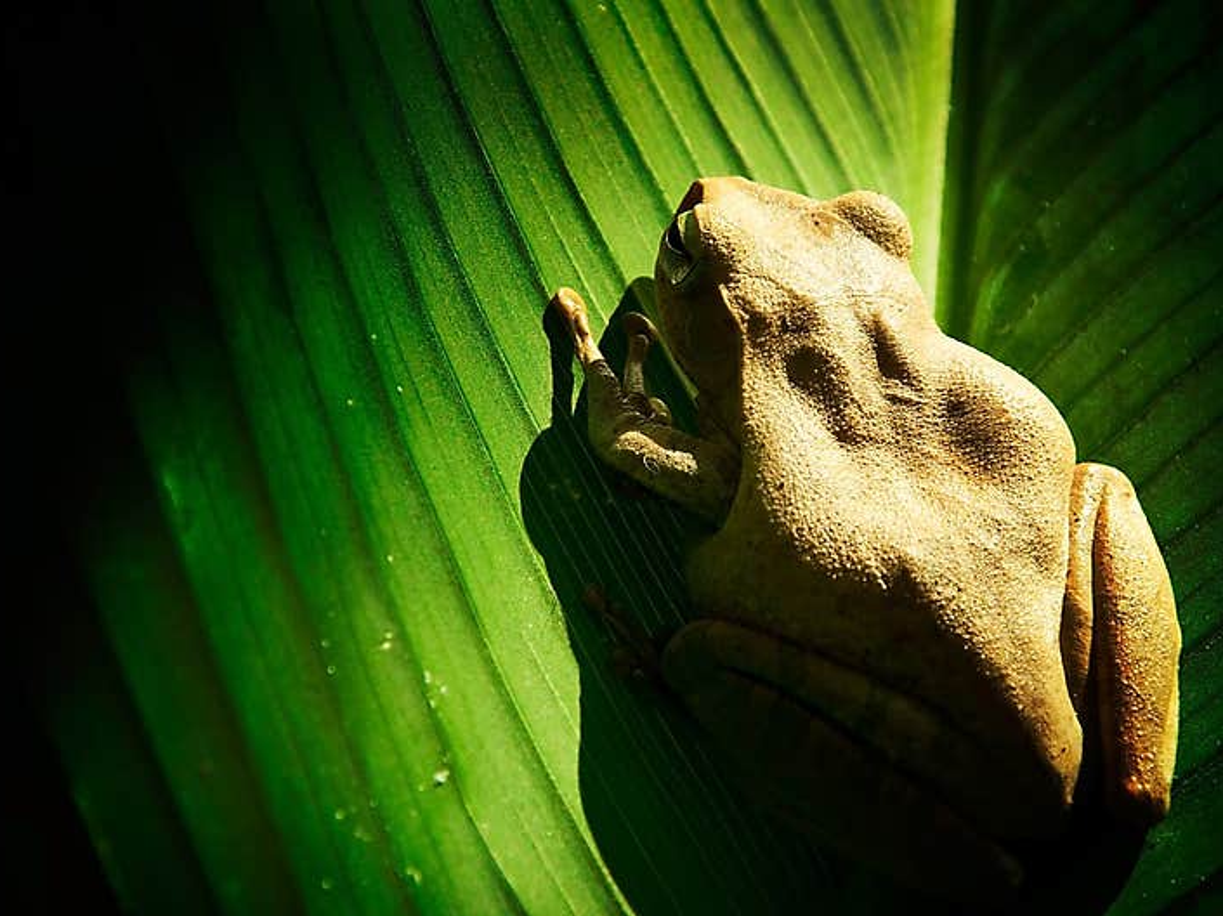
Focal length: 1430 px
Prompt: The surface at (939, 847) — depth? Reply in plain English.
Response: I'd say 89 mm.

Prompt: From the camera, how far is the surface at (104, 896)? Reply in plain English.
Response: I'd estimate 80 mm.

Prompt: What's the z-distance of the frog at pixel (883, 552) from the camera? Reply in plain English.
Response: I'd say 90 mm.

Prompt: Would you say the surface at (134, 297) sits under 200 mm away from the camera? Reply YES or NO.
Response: YES.

